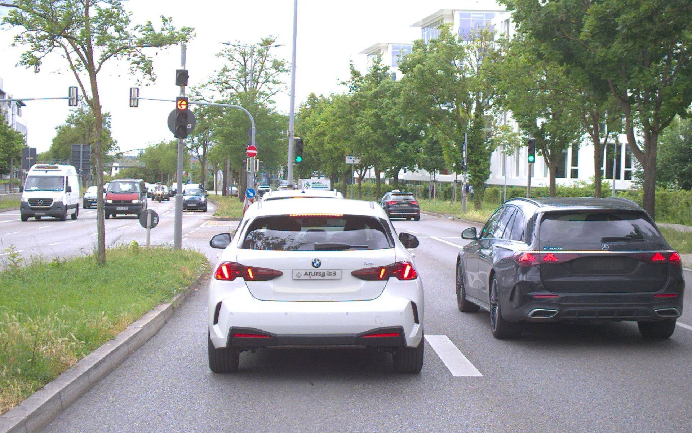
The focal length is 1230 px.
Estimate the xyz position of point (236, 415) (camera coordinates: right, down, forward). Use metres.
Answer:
(-0.74, 1.39, 8.54)

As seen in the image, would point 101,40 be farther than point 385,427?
Yes

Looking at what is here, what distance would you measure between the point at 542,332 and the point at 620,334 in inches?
28.7

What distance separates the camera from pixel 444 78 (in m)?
66.4

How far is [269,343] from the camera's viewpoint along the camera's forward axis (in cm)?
976

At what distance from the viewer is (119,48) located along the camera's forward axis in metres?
19.5

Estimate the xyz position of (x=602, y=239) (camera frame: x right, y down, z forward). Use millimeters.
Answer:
(2388, 247, 11423)

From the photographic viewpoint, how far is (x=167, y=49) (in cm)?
1912

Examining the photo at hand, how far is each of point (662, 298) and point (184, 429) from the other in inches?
202

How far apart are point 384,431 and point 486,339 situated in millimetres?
5438

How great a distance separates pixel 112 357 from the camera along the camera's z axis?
1026 centimetres

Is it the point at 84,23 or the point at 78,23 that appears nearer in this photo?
the point at 84,23

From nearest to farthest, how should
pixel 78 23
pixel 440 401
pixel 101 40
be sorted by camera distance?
pixel 440 401, pixel 101 40, pixel 78 23

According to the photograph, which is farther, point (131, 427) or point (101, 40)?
point (101, 40)

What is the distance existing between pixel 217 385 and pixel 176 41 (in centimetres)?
967

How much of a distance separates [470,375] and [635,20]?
13.1 meters

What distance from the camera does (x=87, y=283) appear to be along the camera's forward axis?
17.0m

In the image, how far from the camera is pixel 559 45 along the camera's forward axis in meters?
36.8

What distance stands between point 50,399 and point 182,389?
150cm

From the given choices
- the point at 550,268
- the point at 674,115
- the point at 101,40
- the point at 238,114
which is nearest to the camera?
the point at 550,268

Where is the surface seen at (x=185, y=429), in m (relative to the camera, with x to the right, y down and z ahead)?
(-1.02, 1.39, 7.94)

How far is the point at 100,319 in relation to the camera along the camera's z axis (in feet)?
41.3

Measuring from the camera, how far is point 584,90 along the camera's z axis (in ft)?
139
